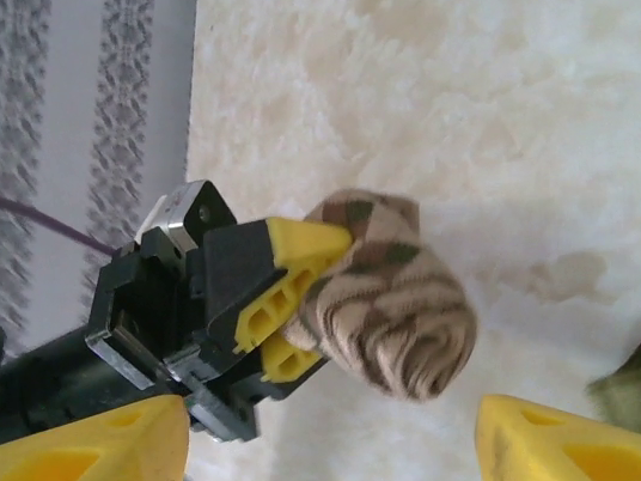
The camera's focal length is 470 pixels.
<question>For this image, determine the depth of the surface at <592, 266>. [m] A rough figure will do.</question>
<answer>0.24 m</answer>
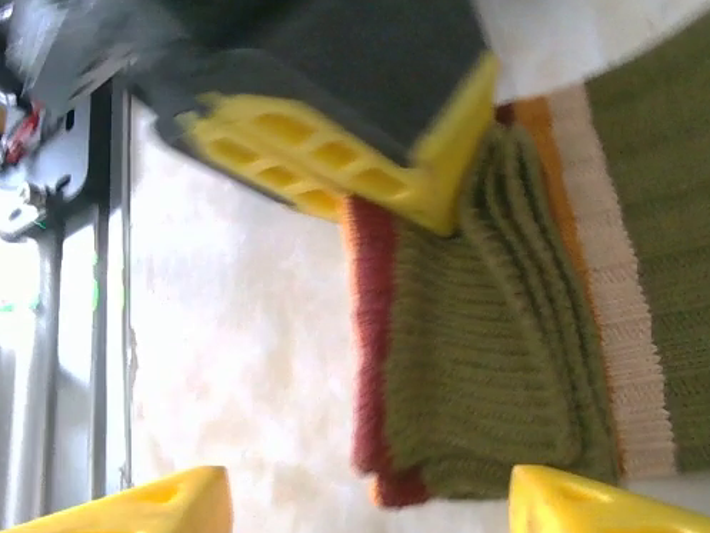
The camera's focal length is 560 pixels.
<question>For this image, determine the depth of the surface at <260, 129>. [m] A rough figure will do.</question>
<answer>0.11 m</answer>
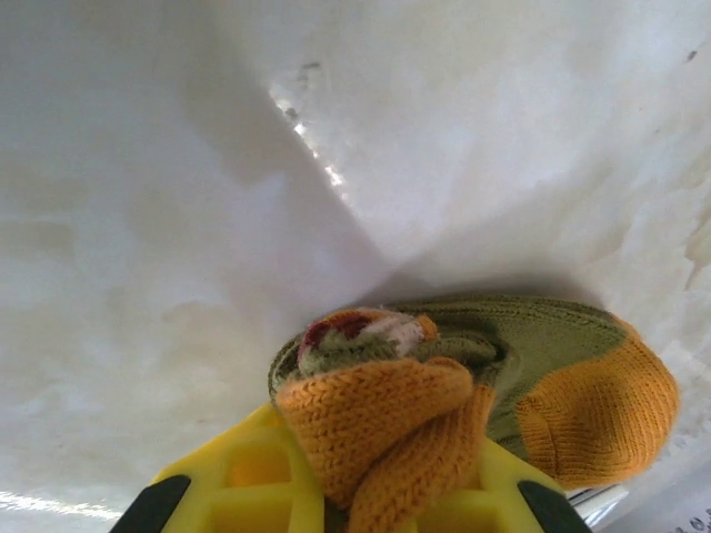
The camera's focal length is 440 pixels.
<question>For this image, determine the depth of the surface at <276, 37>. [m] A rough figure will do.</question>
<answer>0.06 m</answer>
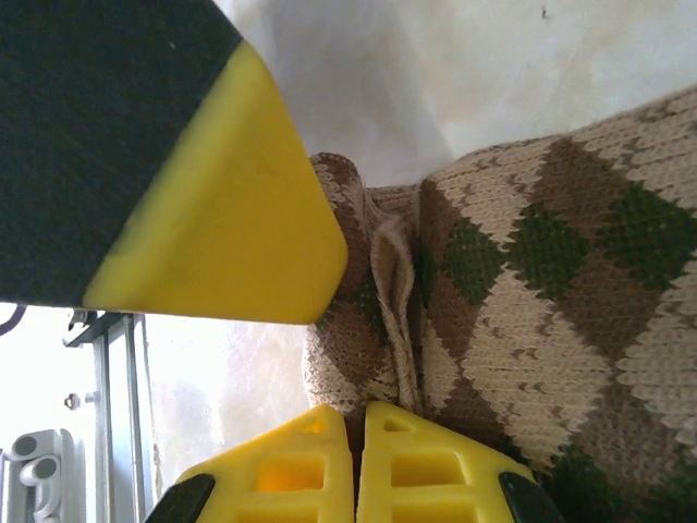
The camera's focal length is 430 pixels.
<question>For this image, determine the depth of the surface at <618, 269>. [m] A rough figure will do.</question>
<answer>0.07 m</answer>
